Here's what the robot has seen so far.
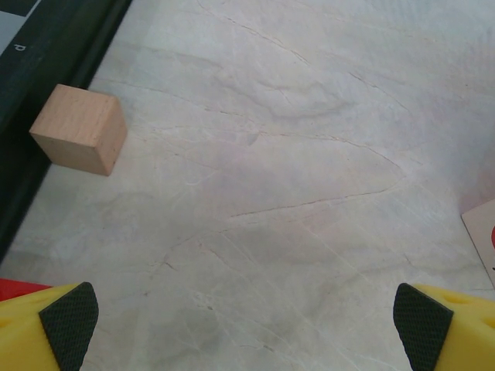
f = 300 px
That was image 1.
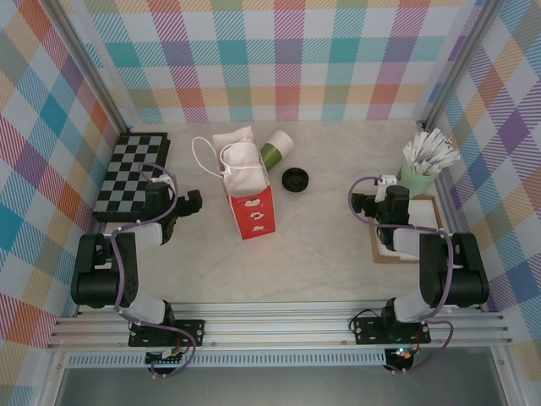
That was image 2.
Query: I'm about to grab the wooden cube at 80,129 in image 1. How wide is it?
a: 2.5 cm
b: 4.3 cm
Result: b
